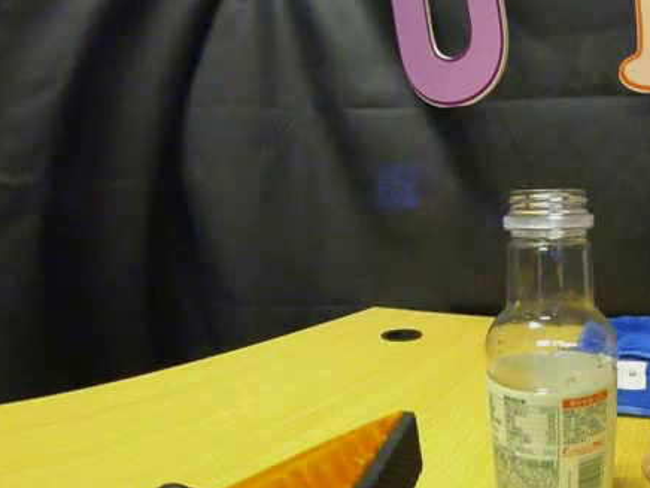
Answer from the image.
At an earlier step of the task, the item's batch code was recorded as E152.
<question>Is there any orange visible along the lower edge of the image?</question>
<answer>Yes, an orange surface with a dark edge is visible there.</answer>
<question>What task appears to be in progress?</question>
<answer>Possibly approaching a bottle on a table</answer>
<question>How far into the scene is pixel (546, 300), counting from the camera? Report lengths in centimetres.</question>
<answer>About 18cm.</answer>
<question>Please report the distance between the lens and pixel (397, 123). Report lengths in centimetres.</question>
<answer>About 71cm.</answer>
<question>Report the depth value at pixel (607, 193). Report lengths in centimetres.</question>
<answer>About 52cm.</answer>
<question>How far would I have to move to get from the bottle seen at (550, 375) to pixel (644, 466) in a straight line? Report lengths in centimetres.</question>
<answer>About 15cm.</answer>
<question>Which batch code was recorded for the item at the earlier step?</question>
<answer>The recorded batch code was E152.</answer>
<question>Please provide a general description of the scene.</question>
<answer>A clear, uncapped bottle with a printed label stands on a yellowish wooden table, with a blue item bearing a white tag behind it. A round black fitting is set near the far edge of the tabletop. Behind the table hangs a dark, creased backdrop with parts of a purple and a pale orange letter-like shape at the top.</answer>
